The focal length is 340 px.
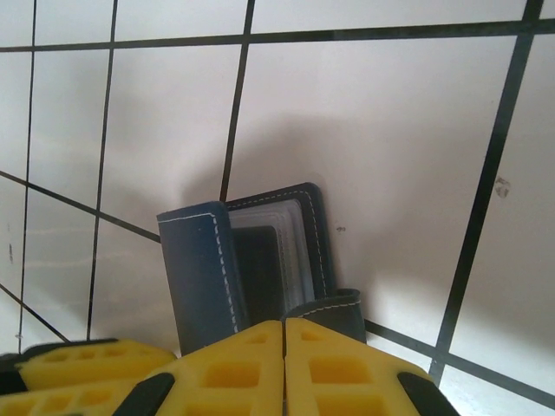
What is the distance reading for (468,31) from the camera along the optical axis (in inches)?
3.97

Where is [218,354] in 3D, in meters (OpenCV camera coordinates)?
(-0.012, 0.030, 0.071)

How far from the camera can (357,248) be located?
0.123 metres

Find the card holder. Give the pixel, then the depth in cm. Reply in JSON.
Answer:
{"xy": [261, 261], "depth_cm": 13.0}

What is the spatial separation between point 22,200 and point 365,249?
0.278 meters

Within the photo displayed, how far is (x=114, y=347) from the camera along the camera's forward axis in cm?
15.7

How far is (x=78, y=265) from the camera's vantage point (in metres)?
0.230

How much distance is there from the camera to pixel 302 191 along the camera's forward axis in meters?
0.131

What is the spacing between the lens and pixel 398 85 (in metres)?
0.112

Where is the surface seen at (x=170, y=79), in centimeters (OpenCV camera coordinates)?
(-5.4, -6.6, 17.1)

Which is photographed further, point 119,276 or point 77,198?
point 77,198

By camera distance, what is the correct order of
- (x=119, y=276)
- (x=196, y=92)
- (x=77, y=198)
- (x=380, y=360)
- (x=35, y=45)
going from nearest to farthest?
(x=380, y=360) → (x=196, y=92) → (x=119, y=276) → (x=77, y=198) → (x=35, y=45)

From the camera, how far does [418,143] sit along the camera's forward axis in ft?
0.361

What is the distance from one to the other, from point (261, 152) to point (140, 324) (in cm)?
12.6

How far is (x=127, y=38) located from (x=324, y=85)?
0.420ft

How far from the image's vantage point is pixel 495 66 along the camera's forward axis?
98 millimetres

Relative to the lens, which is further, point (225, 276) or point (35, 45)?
point (35, 45)

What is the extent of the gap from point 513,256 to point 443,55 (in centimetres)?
6.4
